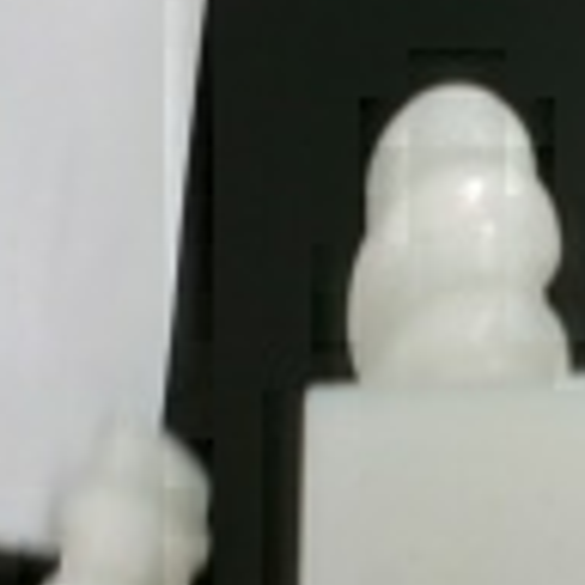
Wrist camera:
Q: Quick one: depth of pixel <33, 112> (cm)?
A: The camera is 20.4 cm from pixel <33, 112>.
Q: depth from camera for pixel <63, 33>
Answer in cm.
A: Pixel <63, 33> sits about 20.8 cm away.
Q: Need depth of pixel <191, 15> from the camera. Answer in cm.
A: The camera is 21.0 cm from pixel <191, 15>.
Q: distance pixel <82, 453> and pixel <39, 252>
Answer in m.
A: It comes to 0.026 m.
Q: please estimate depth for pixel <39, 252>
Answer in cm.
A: Approximately 19.5 cm.
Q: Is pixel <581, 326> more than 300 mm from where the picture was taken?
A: no
